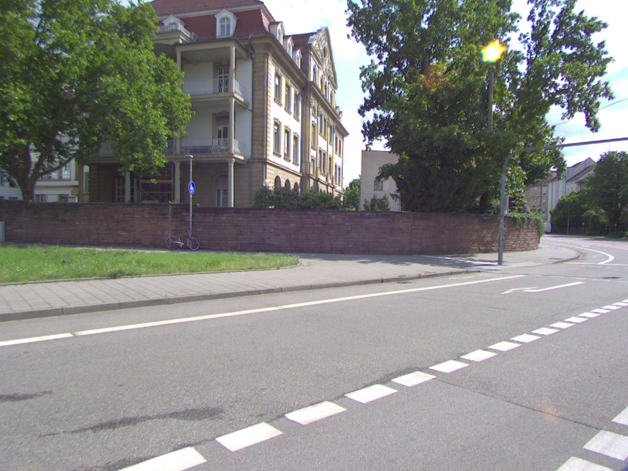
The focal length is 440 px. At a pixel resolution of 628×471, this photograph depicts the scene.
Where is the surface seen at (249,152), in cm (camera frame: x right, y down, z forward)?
(-515, -638, 3505)

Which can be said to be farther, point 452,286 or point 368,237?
point 368,237

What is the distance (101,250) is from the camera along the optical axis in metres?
19.6

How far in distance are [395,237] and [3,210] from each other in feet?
73.9

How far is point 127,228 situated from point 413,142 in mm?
16718

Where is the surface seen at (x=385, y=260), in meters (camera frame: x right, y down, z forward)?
(3.12, 1.05, 19.66)

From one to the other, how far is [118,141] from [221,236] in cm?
742

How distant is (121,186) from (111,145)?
12.3 m

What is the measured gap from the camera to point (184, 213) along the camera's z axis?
2263cm

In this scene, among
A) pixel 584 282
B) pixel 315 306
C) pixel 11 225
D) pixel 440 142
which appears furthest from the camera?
pixel 11 225

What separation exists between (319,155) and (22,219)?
32308 millimetres

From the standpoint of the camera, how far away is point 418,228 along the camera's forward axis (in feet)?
81.9

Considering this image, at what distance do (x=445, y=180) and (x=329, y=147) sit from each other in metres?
34.1

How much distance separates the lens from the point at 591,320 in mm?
7721

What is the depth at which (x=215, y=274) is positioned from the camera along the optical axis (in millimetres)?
12430

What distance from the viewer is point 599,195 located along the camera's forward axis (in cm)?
8223

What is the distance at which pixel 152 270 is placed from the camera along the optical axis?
482 inches

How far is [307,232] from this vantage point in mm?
23052

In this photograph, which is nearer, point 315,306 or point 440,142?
point 315,306

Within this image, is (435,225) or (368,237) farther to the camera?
(435,225)

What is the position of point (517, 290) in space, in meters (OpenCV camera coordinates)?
(5.24, 1.37, 11.70)

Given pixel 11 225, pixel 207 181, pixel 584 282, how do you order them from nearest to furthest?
pixel 584 282 → pixel 11 225 → pixel 207 181

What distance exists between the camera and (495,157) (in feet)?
90.9
